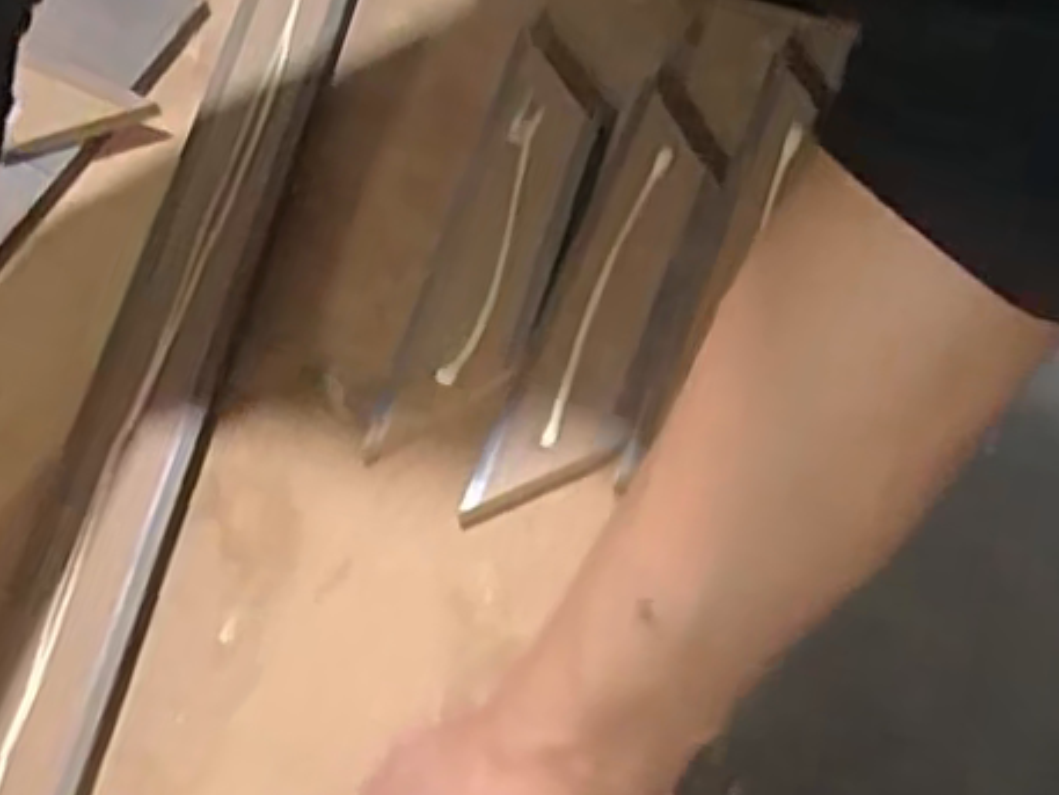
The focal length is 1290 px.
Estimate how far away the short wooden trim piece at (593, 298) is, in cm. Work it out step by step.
Endpoints: (668, 70), (472, 526)
Physical size ~ 18.1 cm
Size in the image = sqrt((668 - 472)**2 + (526 - 70)**2) = 496 px
Depth = focal length * physical size / size in the image = 1290 * 18.1 / 496 = 47.1 cm
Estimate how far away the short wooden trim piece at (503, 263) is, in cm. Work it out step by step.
Endpoints: (544, 14), (374, 459)
Physical size ~ 18.0 cm
Size in the image = sqrt((544 - 374)**2 + (459 - 14)**2) = 476 px
Depth = focal length * physical size / size in the image = 1290 * 18.0 / 476 = 48.8 cm
